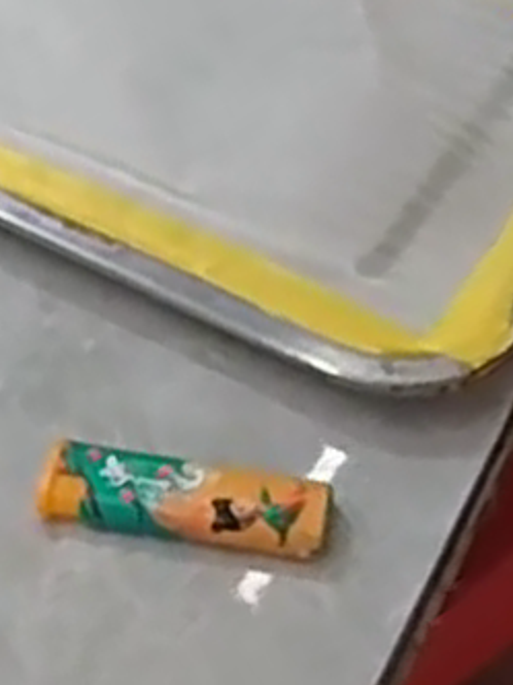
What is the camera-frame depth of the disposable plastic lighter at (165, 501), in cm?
38.9
